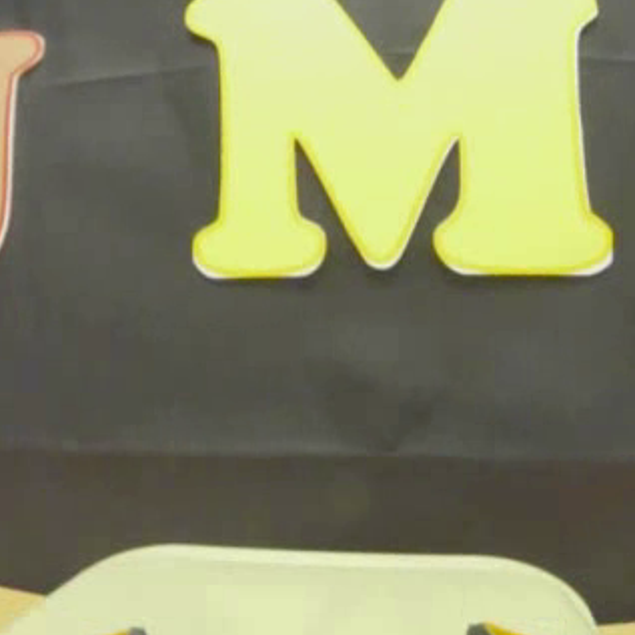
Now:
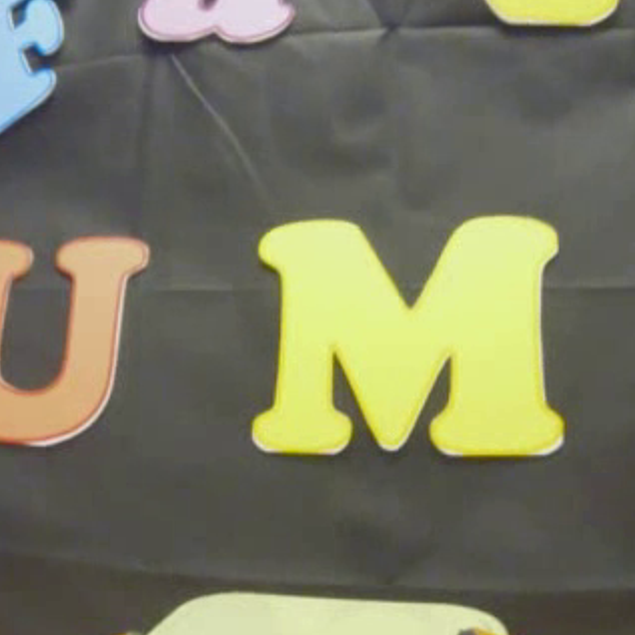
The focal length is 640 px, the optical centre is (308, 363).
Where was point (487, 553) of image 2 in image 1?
[512, 413]
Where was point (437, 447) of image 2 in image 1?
[445, 264]
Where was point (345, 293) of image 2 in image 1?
[307, 63]
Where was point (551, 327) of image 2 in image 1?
[593, 108]
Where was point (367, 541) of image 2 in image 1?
[356, 397]
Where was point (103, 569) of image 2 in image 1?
[30, 454]
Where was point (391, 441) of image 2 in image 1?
[381, 256]
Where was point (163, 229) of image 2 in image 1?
[60, 15]
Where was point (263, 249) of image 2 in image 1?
[191, 17]
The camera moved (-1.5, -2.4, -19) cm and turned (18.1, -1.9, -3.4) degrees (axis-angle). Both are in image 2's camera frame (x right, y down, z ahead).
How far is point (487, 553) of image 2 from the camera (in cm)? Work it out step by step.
In image 1: (512, 413)
Lens distortion: too large to triangulate
Depth ≈ 67.0 cm
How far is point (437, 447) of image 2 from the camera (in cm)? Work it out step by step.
In image 1: (445, 264)
Lens distortion: too large to triangulate
Depth ≈ 69.9 cm
